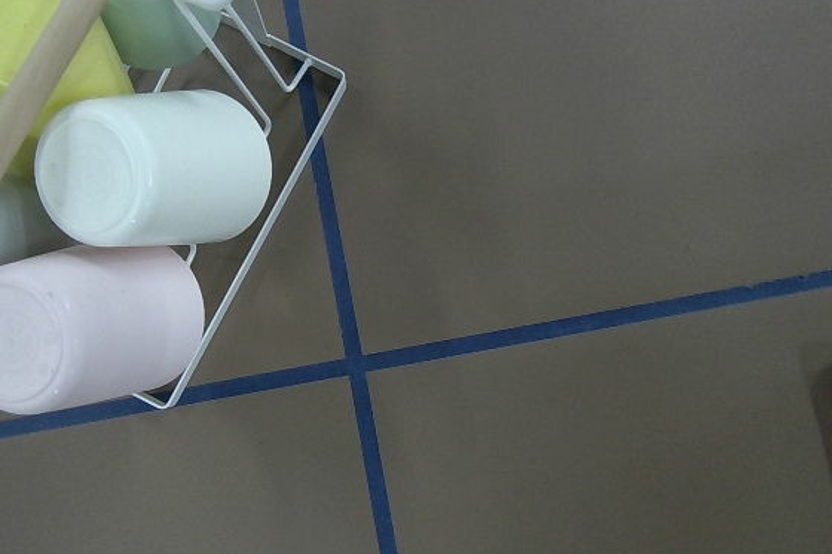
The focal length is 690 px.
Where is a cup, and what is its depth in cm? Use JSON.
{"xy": [75, 327], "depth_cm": 25.5}
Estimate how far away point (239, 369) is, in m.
0.410
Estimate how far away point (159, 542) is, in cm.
39.9
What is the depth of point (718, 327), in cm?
40.0
